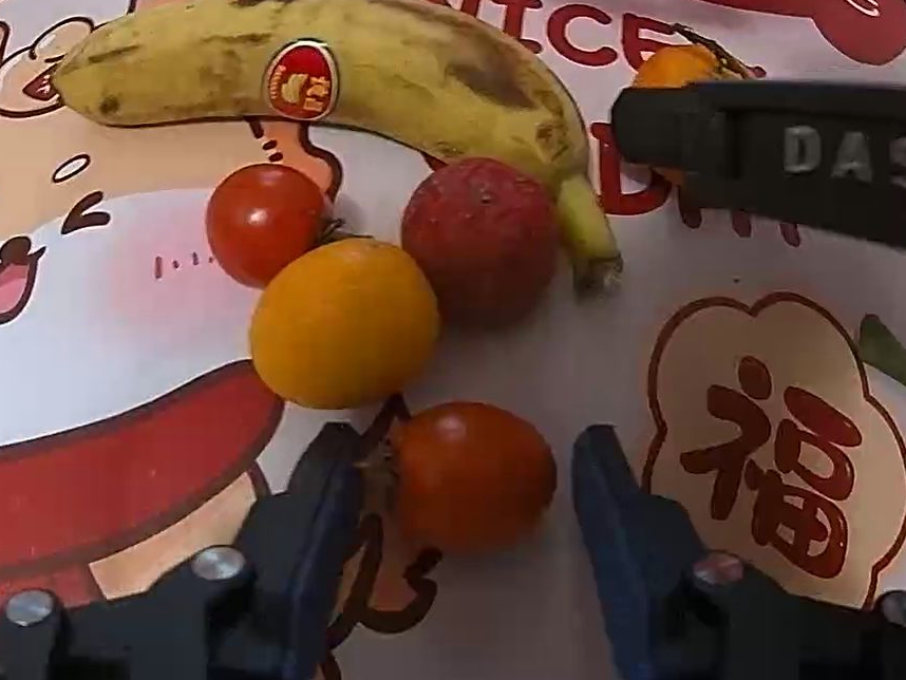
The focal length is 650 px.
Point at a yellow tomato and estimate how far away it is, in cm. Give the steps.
Position in the image: (343, 323)
Edges: (255, 370), (429, 283)
Apparent size = sqrt((429 - 255)^2 + (370 - 283)^2) = 195 px
Real size ≈ 3.6 cm
Distance from the camera = focal length * real size / apparent size = 650 * 3.6 / 195 = 12.0 cm
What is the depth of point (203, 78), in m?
0.14
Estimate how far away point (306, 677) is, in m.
0.07
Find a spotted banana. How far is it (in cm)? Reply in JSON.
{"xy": [336, 78], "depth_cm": 14.3}
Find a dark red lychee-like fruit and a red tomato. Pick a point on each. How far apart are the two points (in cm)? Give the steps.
Dark red lychee-like fruit: at (480, 242), depth ≈ 12.4 cm
Red tomato: at (475, 476), depth ≈ 10.4 cm
Difference across the image ≈ 4.0 cm
Depth difference = 12.4 - 10.4 = 2.0 cm
Total distance = sqrt(difference across the image^2 + depth difference^2) = sqrt(4.0^2 + 2.0^2) = 4.5 cm
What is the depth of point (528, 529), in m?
0.11
